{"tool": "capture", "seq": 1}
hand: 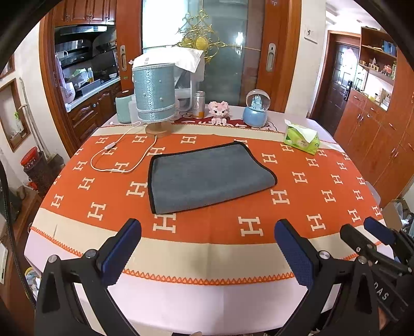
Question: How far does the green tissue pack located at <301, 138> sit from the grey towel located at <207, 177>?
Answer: 369 mm.

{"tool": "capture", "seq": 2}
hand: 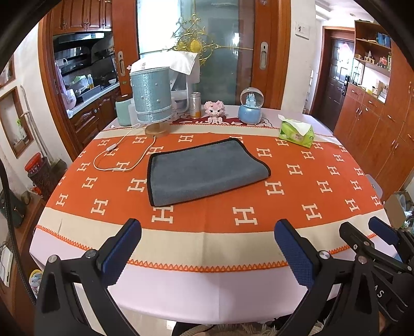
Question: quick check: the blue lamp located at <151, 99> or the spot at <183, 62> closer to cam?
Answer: The blue lamp located at <151, 99>.

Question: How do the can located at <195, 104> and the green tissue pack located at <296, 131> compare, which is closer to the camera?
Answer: The green tissue pack.

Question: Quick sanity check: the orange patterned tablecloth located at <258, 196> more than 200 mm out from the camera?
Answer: Yes.

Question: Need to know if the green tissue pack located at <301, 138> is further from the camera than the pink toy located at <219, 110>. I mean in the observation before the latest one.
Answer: No.

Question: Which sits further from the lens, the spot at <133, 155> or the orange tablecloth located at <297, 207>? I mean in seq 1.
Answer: The spot at <133, 155>.

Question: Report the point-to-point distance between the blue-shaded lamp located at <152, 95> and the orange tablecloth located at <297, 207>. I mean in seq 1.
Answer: 496 mm.

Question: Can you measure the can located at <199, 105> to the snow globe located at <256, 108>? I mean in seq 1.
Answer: 227 mm.

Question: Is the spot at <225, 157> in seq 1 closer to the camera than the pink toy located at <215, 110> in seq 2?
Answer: Yes.

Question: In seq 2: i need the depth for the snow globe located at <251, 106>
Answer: 589 mm.

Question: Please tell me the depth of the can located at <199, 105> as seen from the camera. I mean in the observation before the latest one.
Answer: 598 mm.

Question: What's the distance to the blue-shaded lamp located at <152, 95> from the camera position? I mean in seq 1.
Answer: 406 mm.

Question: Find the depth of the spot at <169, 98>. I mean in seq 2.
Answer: 481 mm.

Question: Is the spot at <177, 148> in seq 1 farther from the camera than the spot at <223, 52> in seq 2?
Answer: No.

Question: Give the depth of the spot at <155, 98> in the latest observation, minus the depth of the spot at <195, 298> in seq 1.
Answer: 240 mm.

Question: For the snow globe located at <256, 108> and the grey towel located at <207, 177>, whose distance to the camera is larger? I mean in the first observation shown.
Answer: The snow globe.

